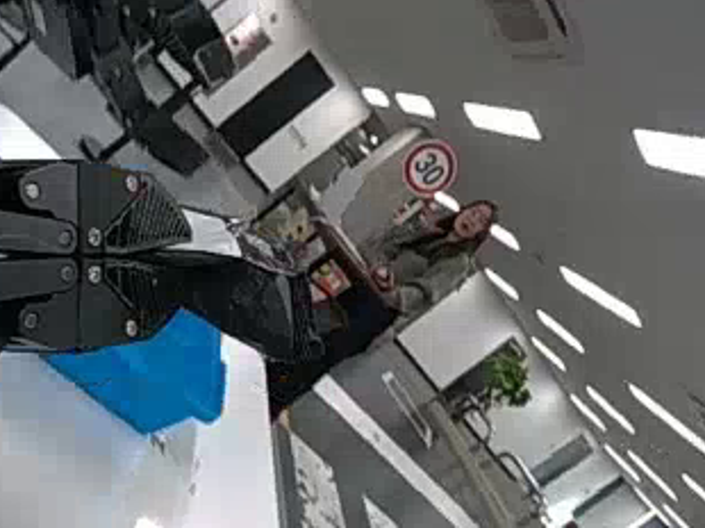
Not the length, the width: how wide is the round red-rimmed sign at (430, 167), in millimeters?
463mm
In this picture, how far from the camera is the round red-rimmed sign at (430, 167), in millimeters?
4094mm
